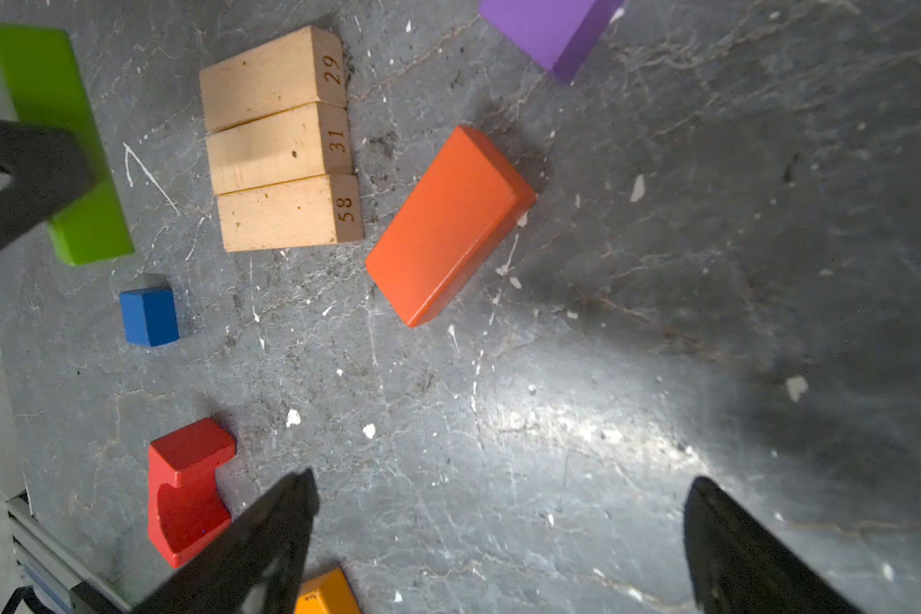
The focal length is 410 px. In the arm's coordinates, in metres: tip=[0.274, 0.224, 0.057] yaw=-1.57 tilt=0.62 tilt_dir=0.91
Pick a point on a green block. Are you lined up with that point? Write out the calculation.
Green block: pixel (32, 51)
Spot straight below the gripper: (562, 410)
Offset right in the image ≈ -0.120 m
Offset up in the image ≈ 0.101 m
Image right, in the arm's axes = (cos(yaw), sin(yaw)) = (cos(-1.57), sin(-1.57)) = (0.001, -1.000)
Image up, in the arm's axes = (-sin(yaw), cos(yaw)) = (1.000, 0.001)
Move = offset right × image right + offset up × image up = -0.120 × (0.001, -1.000) + 0.101 × (1.000, 0.001) = (0.101, 0.120) m
Target = tip + move = (0.274, 0.224) + (0.101, 0.120) = (0.375, 0.344) m
Length of the move = √(0.101² + 0.120²) = 0.157 m
Lined up (within 0.02 m)? 0.157 ≥ 0.02, so no
